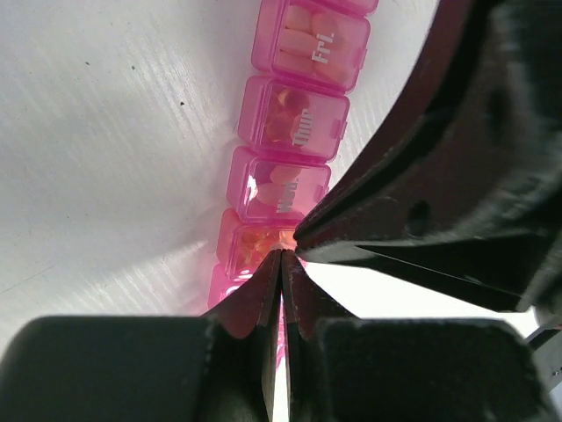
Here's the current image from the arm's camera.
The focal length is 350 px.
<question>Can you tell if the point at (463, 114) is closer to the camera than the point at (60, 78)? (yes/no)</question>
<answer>Yes.</answer>
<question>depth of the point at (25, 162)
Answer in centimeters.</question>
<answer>12.0 centimeters.</answer>
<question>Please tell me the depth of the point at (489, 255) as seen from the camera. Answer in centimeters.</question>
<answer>10.0 centimeters.</answer>
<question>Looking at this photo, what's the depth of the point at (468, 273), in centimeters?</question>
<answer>10.5 centimeters.</answer>
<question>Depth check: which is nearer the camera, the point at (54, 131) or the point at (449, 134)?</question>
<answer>The point at (449, 134).</answer>
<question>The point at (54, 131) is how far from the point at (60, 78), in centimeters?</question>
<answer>1.8 centimeters.</answer>
